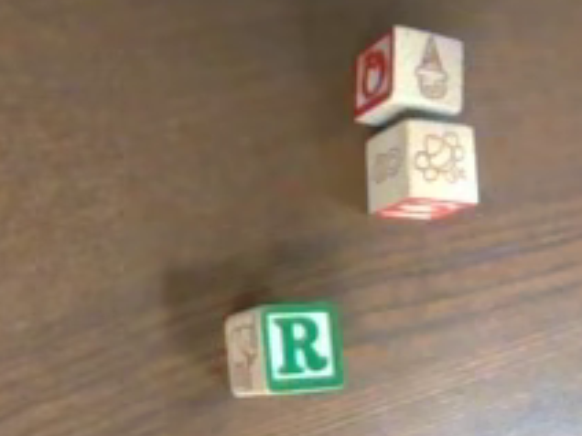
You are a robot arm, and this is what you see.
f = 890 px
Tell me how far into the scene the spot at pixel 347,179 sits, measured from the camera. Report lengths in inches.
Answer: 14.5 in
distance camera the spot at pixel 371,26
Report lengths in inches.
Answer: 15.4 in
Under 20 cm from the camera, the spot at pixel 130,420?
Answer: No
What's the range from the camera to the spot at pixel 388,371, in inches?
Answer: 14.1 in
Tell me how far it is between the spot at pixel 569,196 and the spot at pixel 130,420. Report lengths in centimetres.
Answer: 22.1 cm
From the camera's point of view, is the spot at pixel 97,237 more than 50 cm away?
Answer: No
